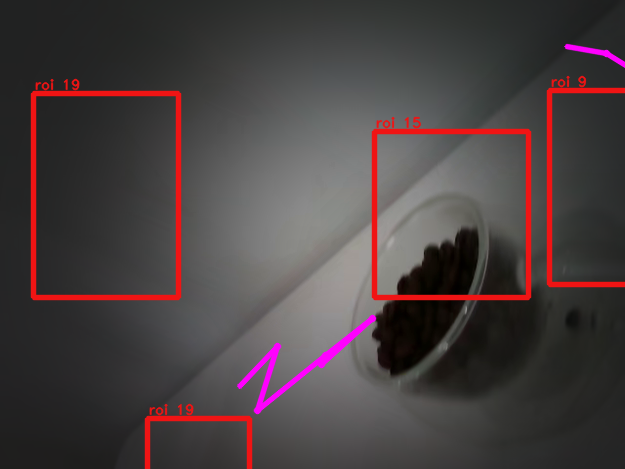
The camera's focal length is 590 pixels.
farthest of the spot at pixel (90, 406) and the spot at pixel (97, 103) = the spot at pixel (90, 406)
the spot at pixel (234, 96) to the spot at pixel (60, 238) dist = 25.3 centimeters
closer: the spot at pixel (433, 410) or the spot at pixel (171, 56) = the spot at pixel (433, 410)
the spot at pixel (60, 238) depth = 57.2 centimeters
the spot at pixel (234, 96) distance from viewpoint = 43.7 centimeters
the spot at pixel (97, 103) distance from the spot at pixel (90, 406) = 52.1 centimeters
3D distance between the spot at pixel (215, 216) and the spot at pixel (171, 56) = 15.8 centimeters
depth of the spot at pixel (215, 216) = 53.2 centimeters
